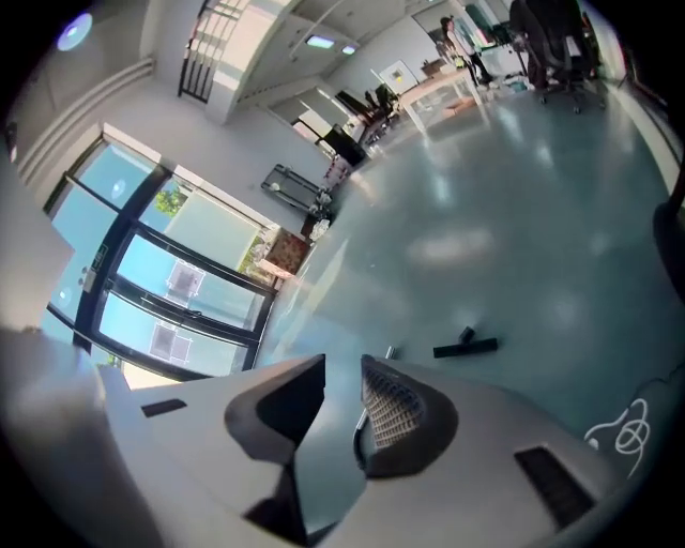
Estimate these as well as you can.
**In three-dimensional space, how far apart are point [216, 169] and point [267, 355]?**
about 2.84 m

**Estimate the camera's range to point [416, 233].**
about 1.04 m

**point [444, 248] further from lens than point [354, 153]**
no

**Point [216, 169] is how far from the camera?**
about 1.82 m

**Range to point [267, 355]?**
about 1.94 m

**point [299, 241] vs point [419, 283], which is further away**
point [299, 241]

**Quick check: how far is point [416, 233] from point [299, 241]?**
about 1.90 m

